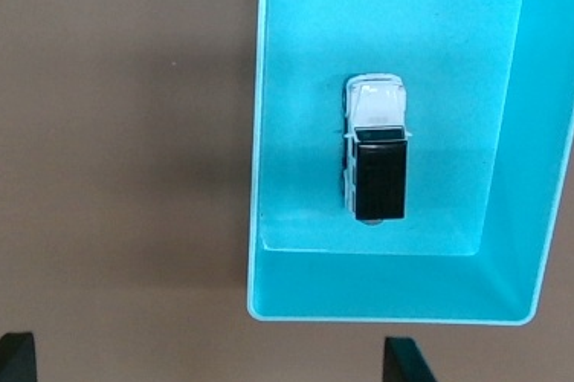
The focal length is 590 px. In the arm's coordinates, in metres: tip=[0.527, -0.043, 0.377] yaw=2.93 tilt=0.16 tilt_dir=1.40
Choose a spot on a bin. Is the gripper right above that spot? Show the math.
Bin: pixel (544, 119)
Where the gripper would land: (234, 88)
Offset right in the picture: about 0.250 m
Offset up in the picture: about -0.016 m
Picture right, in the arm's axes = (cos(yaw), sin(yaw)) = (cos(2.93), sin(2.93)) = (-0.978, 0.210)
Picture up, in the arm's axes = (-sin(yaw), cos(yaw)) = (-0.210, -0.978)
Move = offset right * picture right + offset up * picture up = 0.250 * (-0.978, 0.210) + (-0.016) * (-0.210, -0.978) = (-0.241, 0.068) m
Goal = tip + move = (0.527, -0.043) + (-0.241, 0.068) = (0.286, 0.025) m
Length of the move = sqrt((-0.241)^2 + 0.068^2) = 0.250 m
Lined up (within 0.02 m)? 0.250 >= 0.02, so no
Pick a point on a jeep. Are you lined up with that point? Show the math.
Jeep: pixel (376, 152)
Where the gripper would land: (234, 88)
Offset right in the picture: about 0.118 m
Offset up in the picture: about -0.044 m
Picture right, in the arm's axes = (cos(yaw), sin(yaw)) = (cos(2.93), sin(2.93)) = (-0.978, 0.210)
Picture up, in the arm's axes = (-sin(yaw), cos(yaw)) = (-0.210, -0.978)
Move = offset right * picture right + offset up * picture up = 0.118 * (-0.978, 0.210) + (-0.044) * (-0.210, -0.978) = (-0.106, 0.068) m
Goal = tip + move = (0.527, -0.043) + (-0.106, 0.068) = (0.421, 0.025) m
Length of the move = sqrt((-0.106)^2 + 0.068^2) = 0.126 m
Lined up (within 0.02 m)? 0.126 >= 0.02, so no
